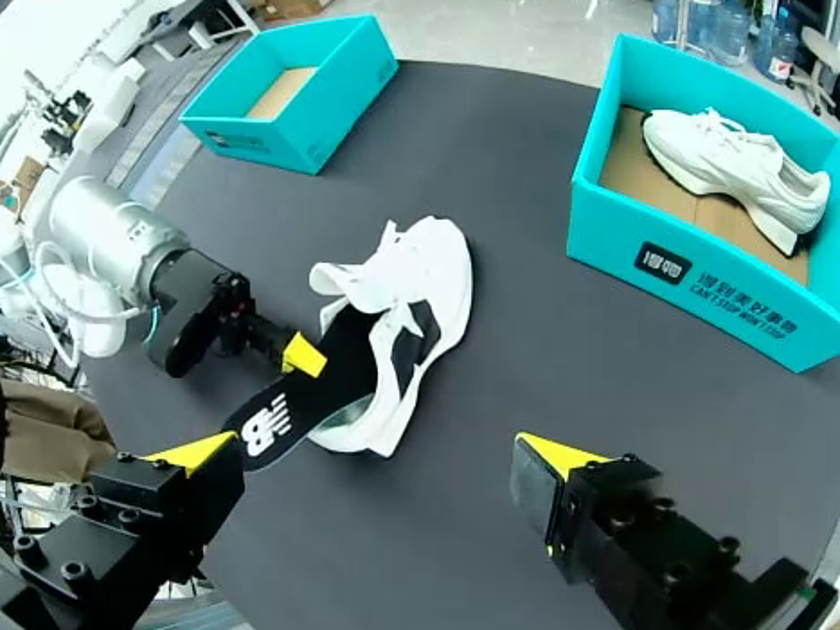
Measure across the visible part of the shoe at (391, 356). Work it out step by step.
Physical size: about 25.4 cm
Edge pixels: (391, 224), (391, 454)
Apparent size = 454 - 224 = 230 px
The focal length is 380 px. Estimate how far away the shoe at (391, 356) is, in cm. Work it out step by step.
Depth = focal length * physical size / apparent size = 380 * 25.4 / 230 = 42.0 cm
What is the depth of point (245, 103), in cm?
79.5
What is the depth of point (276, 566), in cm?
40.3
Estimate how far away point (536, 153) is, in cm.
47.4
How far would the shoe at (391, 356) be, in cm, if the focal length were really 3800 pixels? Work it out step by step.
Depth = focal length * physical size / apparent size = 3800 * 25.4 / 230 = 419.7 cm
